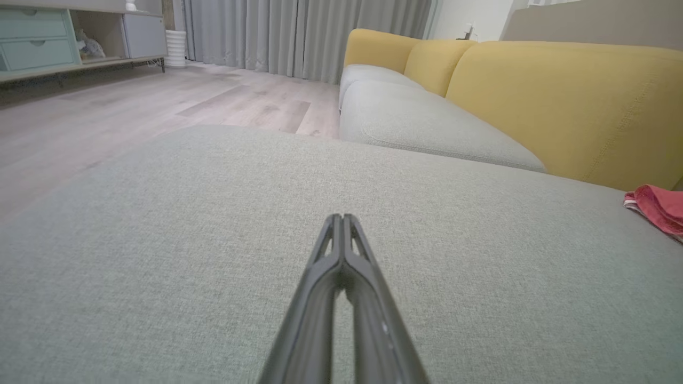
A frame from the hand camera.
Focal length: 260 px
The spot at 428,327: more than 40 centimetres from the lens or not? Return JSON.
Answer:
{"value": false}
Which is the more faraway one, the spot at 293,27 or the spot at 145,347? Return JSON.
Answer:
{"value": "spot at 293,27"}
Where along the depth axis is the spot at 179,265, counting from the camera? Use cm. Return JSON.
Answer:
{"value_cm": 19.2}
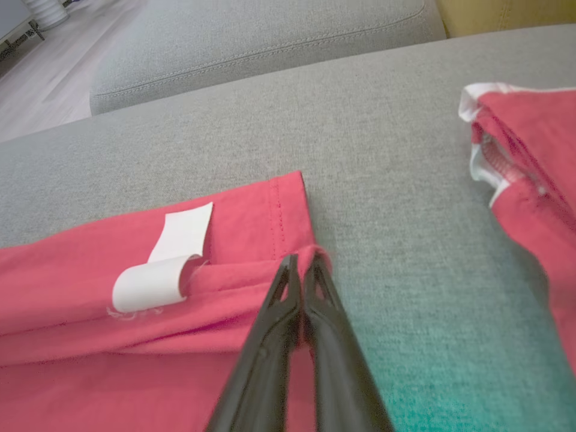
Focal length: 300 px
The spot at 21,41: more than 410 centimetres from the lens or not? Return JSON.
Answer:
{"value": false}
Which is the more faraway one, the spot at 547,69 or the spot at 56,317? Return JSON.
Answer:
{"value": "spot at 547,69"}
Where along the depth axis is the spot at 417,243, counting from the camera? Use cm. Return JSON.
Answer:
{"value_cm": 12.5}
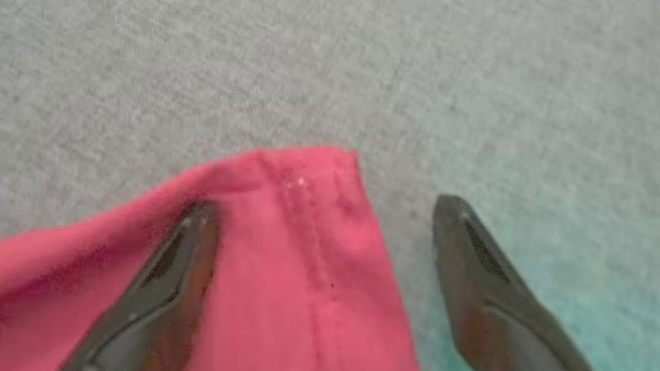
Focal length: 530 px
The spot at 191,342: more than 21 centimetres from the lens or not? Return JSON.
Answer:
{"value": false}
Which is the more faraway one, the spot at 210,231 or the spot at 107,22? Return JSON.
Answer:
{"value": "spot at 107,22"}
Where along the depth axis is the spot at 340,149, counting from the camera? Use cm. Return JSON.
Answer:
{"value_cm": 10.8}
